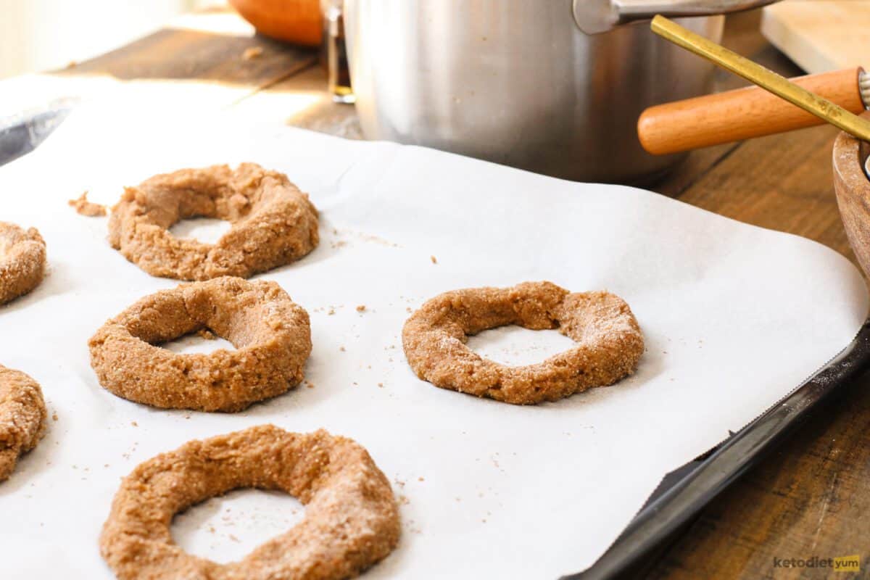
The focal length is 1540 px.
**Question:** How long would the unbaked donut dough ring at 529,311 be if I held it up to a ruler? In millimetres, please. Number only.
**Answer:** 85

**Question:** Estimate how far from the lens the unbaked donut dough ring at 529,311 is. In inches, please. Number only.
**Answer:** 22.4

